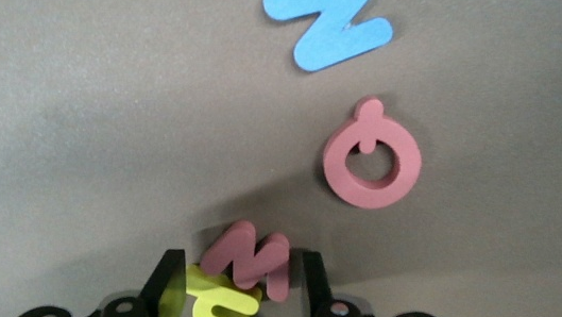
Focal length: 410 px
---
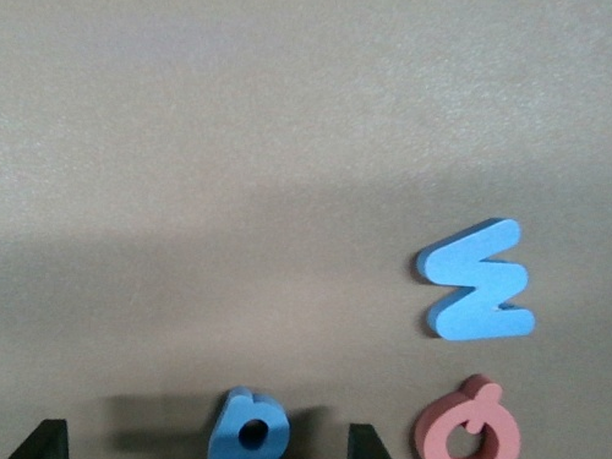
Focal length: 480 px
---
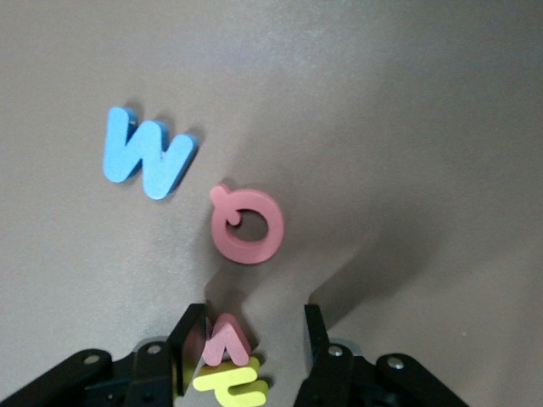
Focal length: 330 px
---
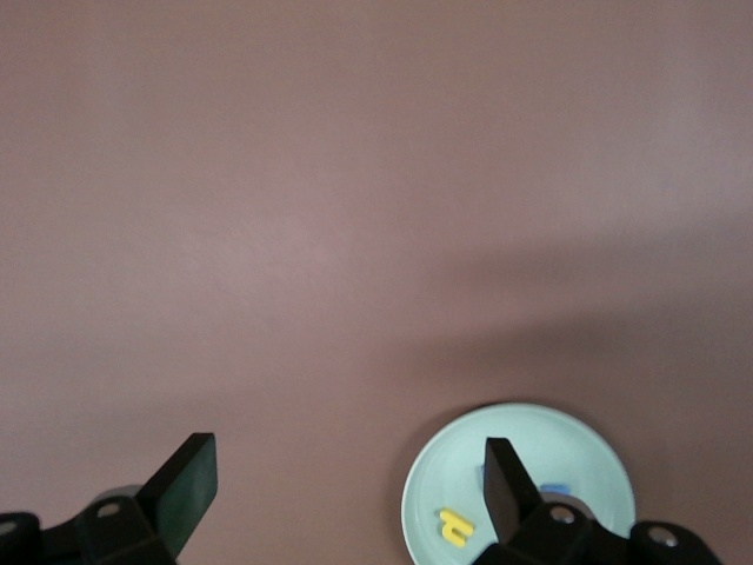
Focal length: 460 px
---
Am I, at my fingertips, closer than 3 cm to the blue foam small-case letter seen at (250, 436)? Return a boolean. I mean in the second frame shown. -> true
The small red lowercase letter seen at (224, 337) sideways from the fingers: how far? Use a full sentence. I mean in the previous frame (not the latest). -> The arm's lateral step to align the jaws with the small red lowercase letter seen at (224, 337) is 1.3 cm to the left.
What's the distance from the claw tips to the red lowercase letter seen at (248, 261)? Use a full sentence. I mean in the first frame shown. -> From the end effector fingertips to the red lowercase letter seen at (248, 261) it is 1.7 cm.
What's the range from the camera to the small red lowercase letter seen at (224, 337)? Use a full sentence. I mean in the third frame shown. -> The range from the camera to the small red lowercase letter seen at (224, 337) is 15.3 cm.
